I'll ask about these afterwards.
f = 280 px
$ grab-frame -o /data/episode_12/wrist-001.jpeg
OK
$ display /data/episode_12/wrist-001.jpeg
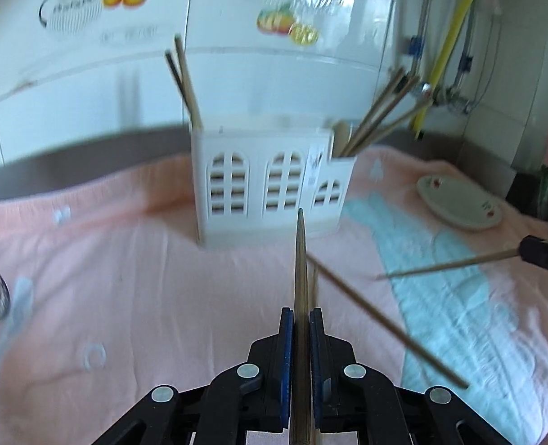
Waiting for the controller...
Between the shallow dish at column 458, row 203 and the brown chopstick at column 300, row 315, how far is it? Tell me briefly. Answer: Approximately 505 mm.
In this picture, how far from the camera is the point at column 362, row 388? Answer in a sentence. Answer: The point at column 362, row 388 sits about 60 mm away.
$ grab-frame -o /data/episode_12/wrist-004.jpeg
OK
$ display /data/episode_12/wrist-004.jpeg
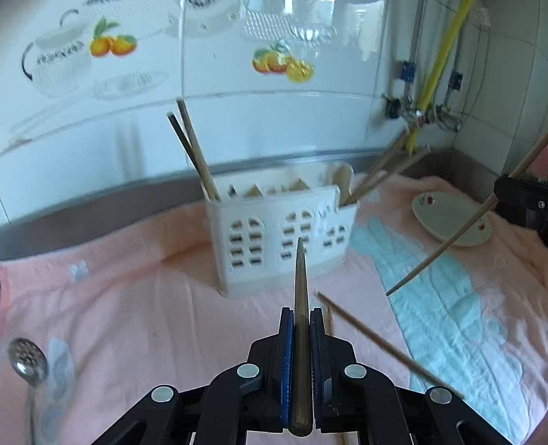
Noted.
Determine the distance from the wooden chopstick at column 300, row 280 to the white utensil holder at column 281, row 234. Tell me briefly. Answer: About 177 mm apart.
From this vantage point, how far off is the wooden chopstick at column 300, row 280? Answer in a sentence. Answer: The depth is 145 mm.
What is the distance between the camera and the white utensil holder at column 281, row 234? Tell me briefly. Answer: Depth: 320 mm.
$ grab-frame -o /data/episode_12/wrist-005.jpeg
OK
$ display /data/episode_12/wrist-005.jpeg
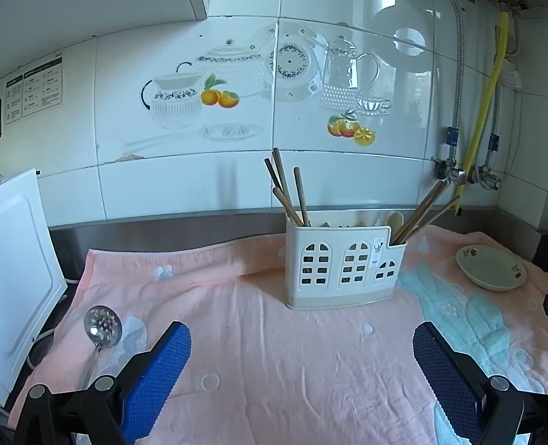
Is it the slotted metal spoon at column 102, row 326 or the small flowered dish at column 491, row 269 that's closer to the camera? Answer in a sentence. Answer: That's the slotted metal spoon.
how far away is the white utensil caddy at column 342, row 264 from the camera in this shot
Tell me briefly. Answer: 396 mm from the camera.
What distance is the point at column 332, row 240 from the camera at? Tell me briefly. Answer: 378 mm or so.
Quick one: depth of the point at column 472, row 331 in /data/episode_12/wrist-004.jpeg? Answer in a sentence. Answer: It's roughly 293 mm from the lens.
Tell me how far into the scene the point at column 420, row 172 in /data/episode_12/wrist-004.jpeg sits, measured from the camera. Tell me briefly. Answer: About 576 mm.
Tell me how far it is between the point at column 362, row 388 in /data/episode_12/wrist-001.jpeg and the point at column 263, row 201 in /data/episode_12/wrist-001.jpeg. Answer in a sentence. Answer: It's about 259 mm.
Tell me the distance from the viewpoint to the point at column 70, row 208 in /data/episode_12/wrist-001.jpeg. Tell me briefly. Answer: Roughly 337 mm from the viewpoint.
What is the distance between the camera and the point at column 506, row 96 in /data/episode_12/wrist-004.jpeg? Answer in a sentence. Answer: It's about 423 mm away.
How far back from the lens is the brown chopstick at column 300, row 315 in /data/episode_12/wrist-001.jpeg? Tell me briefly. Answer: 121 mm.
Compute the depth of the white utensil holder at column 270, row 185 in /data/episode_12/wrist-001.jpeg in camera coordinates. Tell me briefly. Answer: 300 mm, roughly.
